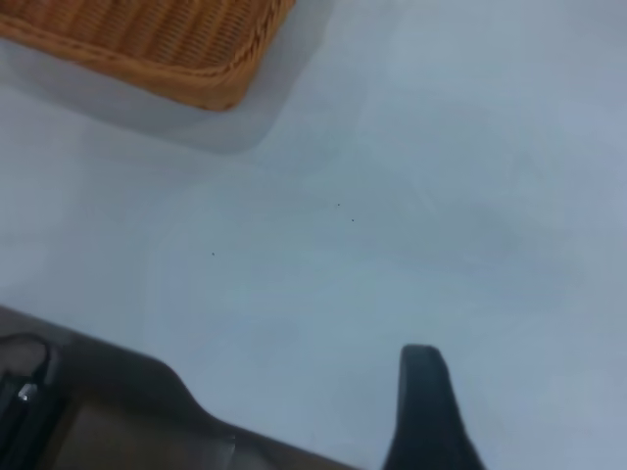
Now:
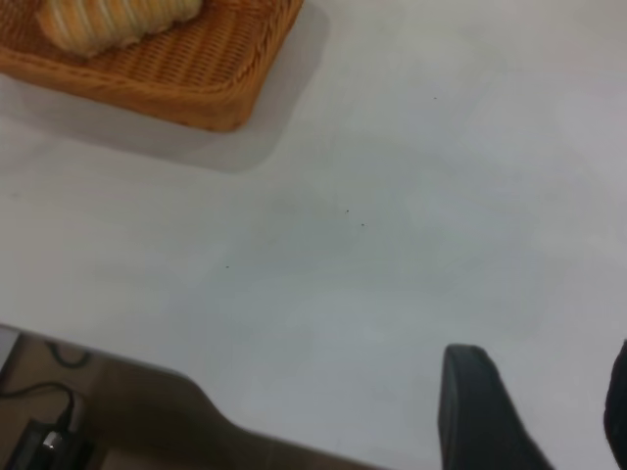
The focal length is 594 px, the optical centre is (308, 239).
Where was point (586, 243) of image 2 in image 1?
[575, 253]
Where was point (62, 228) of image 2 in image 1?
[44, 202]
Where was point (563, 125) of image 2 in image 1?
[563, 129]
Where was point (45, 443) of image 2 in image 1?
[20, 394]
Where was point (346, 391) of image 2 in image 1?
[325, 388]
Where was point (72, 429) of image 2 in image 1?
[47, 382]
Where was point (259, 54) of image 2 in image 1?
[258, 38]
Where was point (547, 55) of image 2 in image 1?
[553, 53]
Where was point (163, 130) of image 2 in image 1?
[153, 104]
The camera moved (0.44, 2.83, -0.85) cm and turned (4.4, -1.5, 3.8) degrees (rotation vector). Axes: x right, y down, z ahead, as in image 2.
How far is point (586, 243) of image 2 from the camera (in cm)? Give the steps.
Match in image 1: (575, 253)
Lens distortion: small
Corrected for the turn = (575, 253) rotated by (-4.4, 1.5, -3.8) degrees = (597, 281)
Shift in y = 281 − 243 = 38 px
Pixels from centre = 281 − 239 = 42 px
Depth = (focal length × move down − pixels from centre × move ahead) / shift = (594 × 2.83 − 42 × (-0.85)) / 38 = (1681.02 − (-35.7)) / 38 = 1716.72 / 38 = 45.2 cm
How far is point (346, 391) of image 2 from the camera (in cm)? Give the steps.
Match in image 1: (325, 388)
Lens distortion: small
Corrected for the turn = (325, 388) rotated by (-4.4, 1.5, -3.8) degrees = (353, 436)
Shift in y = 436 − 391 = 45 px
Pixels from centre = 436 − 239 = 197 px
Depth = (focal length × move down − pixels from centre × move ahead) / shift = (594 × 2.83 − 197 × (-0.85)) / 45 = (1681.02 − (-167.45)) / 45 = 1848.47 / 45 = 41.1 cm
